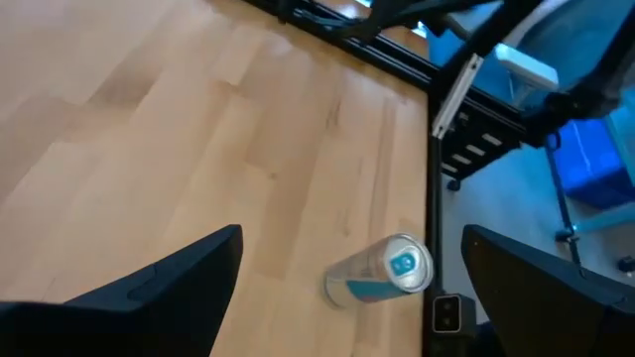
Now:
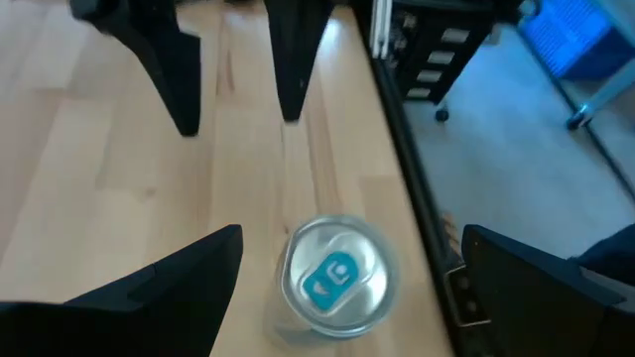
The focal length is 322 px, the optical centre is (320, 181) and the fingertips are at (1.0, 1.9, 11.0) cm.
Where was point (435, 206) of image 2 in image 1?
[440, 256]
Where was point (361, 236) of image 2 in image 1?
[418, 250]
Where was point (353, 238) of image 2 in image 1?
[414, 250]
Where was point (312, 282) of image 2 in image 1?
[394, 262]
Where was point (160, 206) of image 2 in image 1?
[277, 188]
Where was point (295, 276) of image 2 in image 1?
[388, 257]
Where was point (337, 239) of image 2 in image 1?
[408, 247]
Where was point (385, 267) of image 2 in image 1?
[425, 269]
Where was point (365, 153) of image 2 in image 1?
[407, 201]
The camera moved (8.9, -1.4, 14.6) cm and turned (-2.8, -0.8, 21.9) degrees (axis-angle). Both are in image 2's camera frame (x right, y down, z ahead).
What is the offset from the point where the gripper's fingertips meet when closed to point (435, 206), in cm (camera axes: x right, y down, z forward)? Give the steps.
In image 1: (440, 256)
Lens distortion: small
Corrected for the turn = (440, 256) rotated by (2.8, 0.8, -21.9) degrees = (461, 190)
Shift in x = 461 - 435 = 26 px
Pixels from centre = 461 - 320 = 141 px
Depth = (focal length * move right - pixels from centre * move ahead) / shift = (322 * 8.9 - 141 * 14.6) / 26 = (2865.8 - 2058.6) / 26 = 807.2 / 26 = 31.0 cm
Right of the camera = (x - centre x) * depth / focal length = (435 - 320) * 31.0 / 322 = 11.1 cm
Down from the camera = (y - centre y) * depth / focal length = (206 - 181) * 31.0 / 322 = 2.4 cm
Offset = (right, down, depth) - fingertips = (11.1, 2.4, 31.0) - (1.0, 1.9, 11.0) = (10.1, 0.5, 20.0) cm
Would the fingertips close on that exact spot? no
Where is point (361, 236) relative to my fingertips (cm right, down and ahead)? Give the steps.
In image 1: (418, 250)
Lens distortion: small
Corrected for the turn = (418, 250) rotated by (2.8, 0.8, -21.9) degrees = (438, 192)
Shift in x = 438 - 361 = 77 px
Pixels from centre = 438 - 320 = 118 px
Depth = (focal length * move right - pixels from centre * move ahead) / shift = (322 * 8.9 - 118 * 14.6) / 77 = (2865.8 - 1722.8) / 77 = 1143 / 77 = 14.8 cm
Right of the camera = (x - centre x) * depth / focal length = (361 - 320) * 14.8 / 322 = 1.9 cm
Down from the camera = (y - centre y) * depth / focal length = (236 - 181) * 14.8 / 322 = 2.5 cm
Offset = (right, down, depth) - fingertips = (1.9, 2.5, 14.8) - (1.0, 1.9, 11.0) = (0.9, 0.6, 3.8) cm
Would the fingertips close on that exact spot? no
